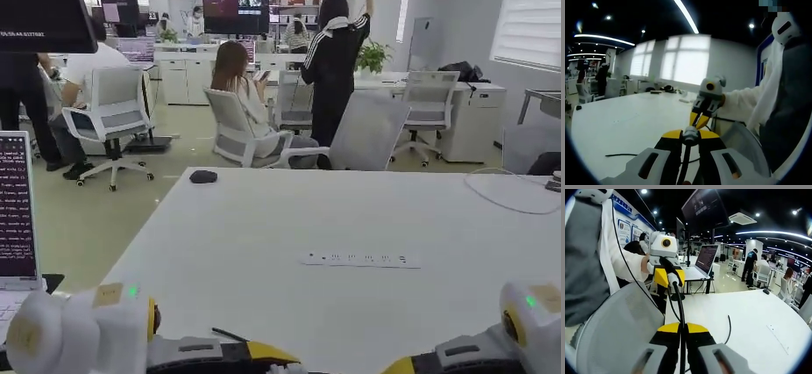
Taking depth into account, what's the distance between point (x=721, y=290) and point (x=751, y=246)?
As the crow flies, point (x=721, y=290) to point (x=751, y=246) is 4.58 metres.
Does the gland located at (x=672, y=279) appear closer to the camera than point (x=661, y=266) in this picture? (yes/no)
Yes.
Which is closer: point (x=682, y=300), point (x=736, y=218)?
Weighing point (x=682, y=300) against point (x=736, y=218) for camera distance, the nearer is point (x=682, y=300).
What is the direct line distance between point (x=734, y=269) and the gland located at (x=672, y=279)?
Straight-line distance, point (x=734, y=269) to the gland located at (x=672, y=279): 4.62 metres.
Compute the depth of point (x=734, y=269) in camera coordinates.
Point (x=734, y=269) sits 4.09 metres from the camera.
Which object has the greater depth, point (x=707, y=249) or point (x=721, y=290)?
Given point (x=707, y=249) and point (x=721, y=290), the farther one from the lens is point (x=721, y=290).
